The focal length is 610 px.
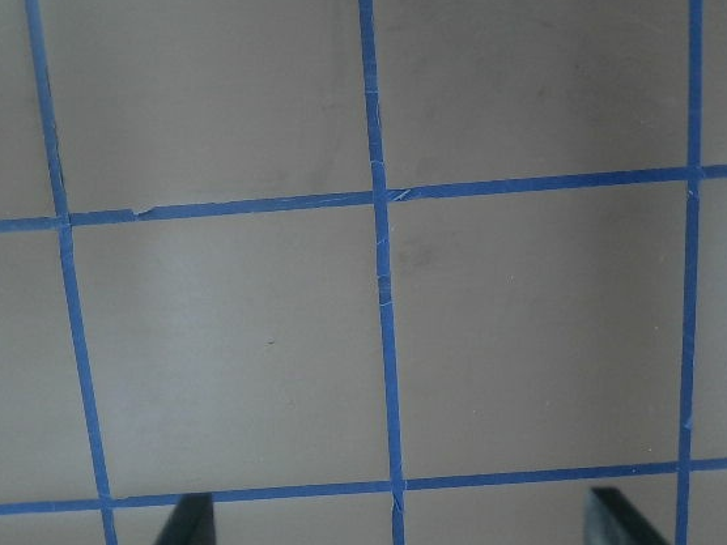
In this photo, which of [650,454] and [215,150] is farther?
[650,454]

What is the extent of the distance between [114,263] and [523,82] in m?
0.340

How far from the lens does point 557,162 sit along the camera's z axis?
463mm

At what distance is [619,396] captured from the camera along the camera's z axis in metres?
0.493

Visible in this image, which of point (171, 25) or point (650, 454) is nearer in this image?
point (171, 25)

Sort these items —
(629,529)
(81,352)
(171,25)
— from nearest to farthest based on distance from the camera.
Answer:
(629,529)
(171,25)
(81,352)

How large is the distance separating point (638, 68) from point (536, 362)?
0.233 meters

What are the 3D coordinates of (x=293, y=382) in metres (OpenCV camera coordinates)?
(-0.056, 0.089, 0.488)

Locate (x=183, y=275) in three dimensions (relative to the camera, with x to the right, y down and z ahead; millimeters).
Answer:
(-141, 2, 473)

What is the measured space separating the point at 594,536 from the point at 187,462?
1.382 feet

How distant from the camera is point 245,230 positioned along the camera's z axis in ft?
1.537

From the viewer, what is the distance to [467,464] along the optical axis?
0.501 m

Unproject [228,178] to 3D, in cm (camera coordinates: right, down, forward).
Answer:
(-10.3, -7.2, 46.2)

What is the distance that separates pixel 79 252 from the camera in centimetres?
46.9

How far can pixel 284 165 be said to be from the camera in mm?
461

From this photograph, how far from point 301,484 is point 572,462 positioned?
0.224 meters

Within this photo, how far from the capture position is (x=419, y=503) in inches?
19.91

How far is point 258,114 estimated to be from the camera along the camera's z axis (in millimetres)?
455

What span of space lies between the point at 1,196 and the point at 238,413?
0.249 meters

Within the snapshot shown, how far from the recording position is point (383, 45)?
0.448 metres

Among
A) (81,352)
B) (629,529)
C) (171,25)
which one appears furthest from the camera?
(81,352)

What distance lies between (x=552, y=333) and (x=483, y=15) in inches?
9.70

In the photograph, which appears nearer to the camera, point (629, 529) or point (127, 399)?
point (629, 529)
